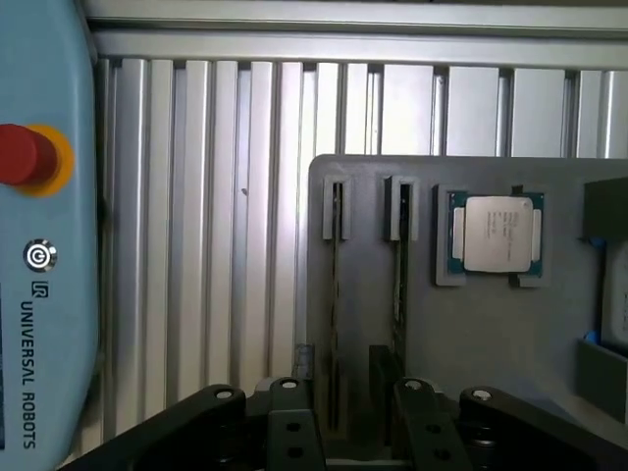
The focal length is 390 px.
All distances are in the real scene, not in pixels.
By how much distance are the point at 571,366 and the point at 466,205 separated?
0.386 ft

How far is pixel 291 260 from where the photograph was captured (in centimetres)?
24.2

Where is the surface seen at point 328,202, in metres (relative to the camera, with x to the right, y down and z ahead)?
(0.008, -0.020, 0.211)

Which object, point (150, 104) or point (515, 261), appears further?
point (150, 104)

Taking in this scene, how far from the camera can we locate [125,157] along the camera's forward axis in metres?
0.242

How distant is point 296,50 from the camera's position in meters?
0.237

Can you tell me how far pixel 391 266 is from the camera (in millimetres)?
229

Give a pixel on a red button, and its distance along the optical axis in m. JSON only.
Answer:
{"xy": [23, 155], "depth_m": 0.179}

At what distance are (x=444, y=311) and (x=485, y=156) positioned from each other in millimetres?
95

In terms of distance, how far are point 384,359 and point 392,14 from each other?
206 mm

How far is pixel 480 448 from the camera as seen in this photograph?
0.094m

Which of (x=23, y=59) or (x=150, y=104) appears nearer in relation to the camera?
(x=23, y=59)

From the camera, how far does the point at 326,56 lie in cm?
23.6

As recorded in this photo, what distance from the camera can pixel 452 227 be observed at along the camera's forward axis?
0.216 m

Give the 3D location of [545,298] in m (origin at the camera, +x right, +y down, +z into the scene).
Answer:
(0.138, 0.035, 0.227)

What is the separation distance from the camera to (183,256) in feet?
0.797

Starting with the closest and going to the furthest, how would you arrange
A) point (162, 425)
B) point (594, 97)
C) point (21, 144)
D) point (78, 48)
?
1. point (162, 425)
2. point (21, 144)
3. point (78, 48)
4. point (594, 97)

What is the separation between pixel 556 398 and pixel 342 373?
0.129 meters
